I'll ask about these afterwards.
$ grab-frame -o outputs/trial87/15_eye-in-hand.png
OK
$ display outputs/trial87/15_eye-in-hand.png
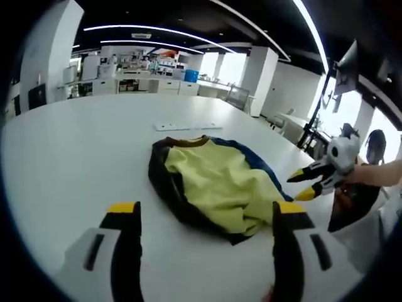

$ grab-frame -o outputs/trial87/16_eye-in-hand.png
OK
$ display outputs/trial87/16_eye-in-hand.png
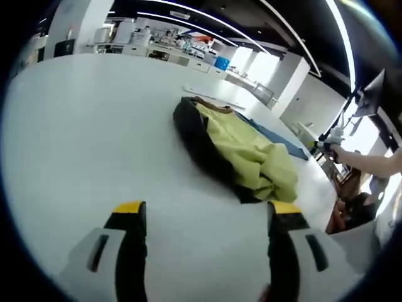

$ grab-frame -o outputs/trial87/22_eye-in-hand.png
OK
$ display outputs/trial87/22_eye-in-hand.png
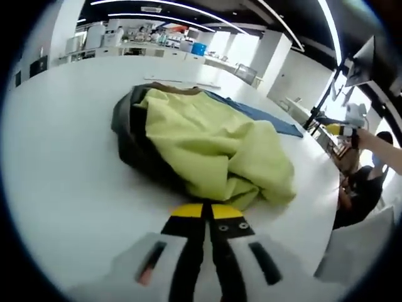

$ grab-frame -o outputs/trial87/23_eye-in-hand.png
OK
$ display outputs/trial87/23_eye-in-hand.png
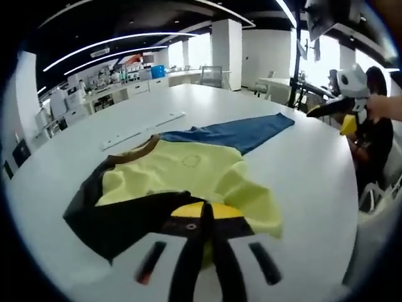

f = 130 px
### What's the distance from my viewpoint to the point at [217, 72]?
Looks like 2486 millimeters.

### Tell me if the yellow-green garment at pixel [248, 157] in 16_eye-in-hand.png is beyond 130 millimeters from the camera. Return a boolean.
true

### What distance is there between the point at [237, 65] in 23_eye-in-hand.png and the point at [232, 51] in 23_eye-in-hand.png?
It's about 541 millimeters.

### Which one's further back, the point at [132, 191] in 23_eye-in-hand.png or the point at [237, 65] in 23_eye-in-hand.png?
My answer is the point at [237, 65] in 23_eye-in-hand.png.

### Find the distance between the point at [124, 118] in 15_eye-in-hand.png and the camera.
449 millimeters from the camera.

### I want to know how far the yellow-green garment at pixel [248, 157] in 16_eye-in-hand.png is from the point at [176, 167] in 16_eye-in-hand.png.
My estimate is 113 millimeters.

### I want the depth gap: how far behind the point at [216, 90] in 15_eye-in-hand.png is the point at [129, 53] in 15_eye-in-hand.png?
My estimate is 1132 millimeters.

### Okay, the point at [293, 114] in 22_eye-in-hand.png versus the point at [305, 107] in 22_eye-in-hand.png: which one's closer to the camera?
the point at [293, 114] in 22_eye-in-hand.png

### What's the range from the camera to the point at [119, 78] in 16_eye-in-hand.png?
It's roughly 331 millimeters from the lens.

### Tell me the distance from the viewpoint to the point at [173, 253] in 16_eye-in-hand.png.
About 100 millimeters from the camera.

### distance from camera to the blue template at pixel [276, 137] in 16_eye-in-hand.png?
Around 483 millimeters.

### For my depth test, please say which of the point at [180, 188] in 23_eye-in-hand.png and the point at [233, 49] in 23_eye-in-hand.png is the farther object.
The point at [233, 49] in 23_eye-in-hand.png is the farther one.

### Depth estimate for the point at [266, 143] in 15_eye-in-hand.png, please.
Maybe 578 millimeters.

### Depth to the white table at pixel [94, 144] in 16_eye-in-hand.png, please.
Roughly 150 millimeters from the viewpoint.

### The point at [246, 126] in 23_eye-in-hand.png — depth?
The depth is 368 millimeters.

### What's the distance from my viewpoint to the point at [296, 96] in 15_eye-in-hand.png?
It's roughly 3607 millimeters from the lens.

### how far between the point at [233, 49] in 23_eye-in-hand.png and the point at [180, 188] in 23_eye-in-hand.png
Straight line: 4448 millimeters.

